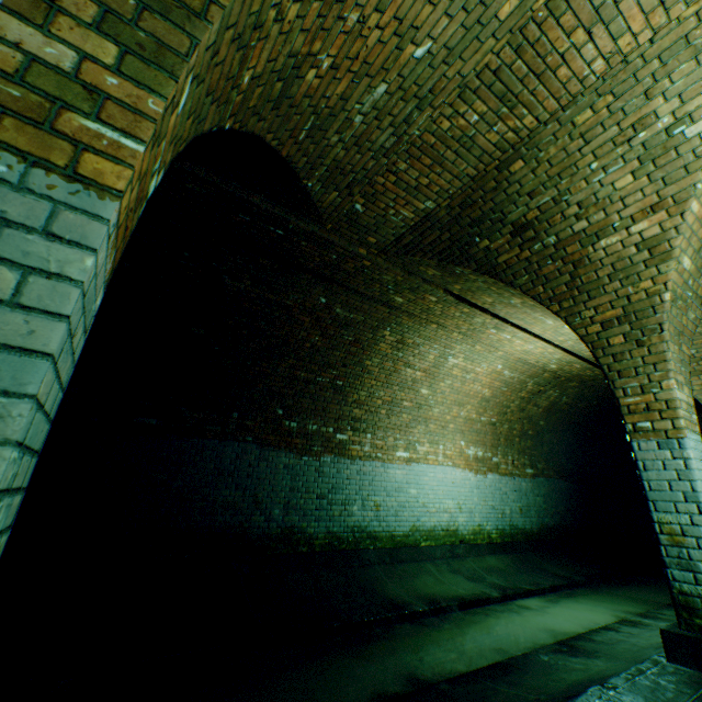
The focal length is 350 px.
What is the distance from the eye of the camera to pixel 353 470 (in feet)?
22.7

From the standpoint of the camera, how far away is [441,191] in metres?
3.95

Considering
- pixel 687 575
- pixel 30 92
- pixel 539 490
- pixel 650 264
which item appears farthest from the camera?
pixel 539 490

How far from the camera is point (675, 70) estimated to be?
8.80ft

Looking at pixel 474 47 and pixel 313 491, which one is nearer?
pixel 474 47

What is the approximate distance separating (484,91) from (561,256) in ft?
6.40

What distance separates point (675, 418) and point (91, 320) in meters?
4.56

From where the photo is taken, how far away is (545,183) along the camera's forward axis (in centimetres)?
360

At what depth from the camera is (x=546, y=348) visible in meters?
7.54

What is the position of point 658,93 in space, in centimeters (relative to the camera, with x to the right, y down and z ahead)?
(247, -206, 281)

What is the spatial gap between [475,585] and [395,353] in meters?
4.63

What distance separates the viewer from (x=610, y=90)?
288cm

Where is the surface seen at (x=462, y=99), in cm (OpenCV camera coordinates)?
(96, -217, 303)

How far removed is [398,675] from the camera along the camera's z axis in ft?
11.5

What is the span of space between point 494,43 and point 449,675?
568cm

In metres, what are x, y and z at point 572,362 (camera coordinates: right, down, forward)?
(5.19, 0.27, 8.23)

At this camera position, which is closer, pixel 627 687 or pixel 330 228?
pixel 627 687

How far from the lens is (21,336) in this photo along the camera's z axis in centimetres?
74

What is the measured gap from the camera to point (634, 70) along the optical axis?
274cm

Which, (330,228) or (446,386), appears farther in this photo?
(446,386)

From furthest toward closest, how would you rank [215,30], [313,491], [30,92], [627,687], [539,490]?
[539,490] → [313,491] → [627,687] → [215,30] → [30,92]

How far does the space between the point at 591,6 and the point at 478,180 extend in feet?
4.87

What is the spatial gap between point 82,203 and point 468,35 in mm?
2973
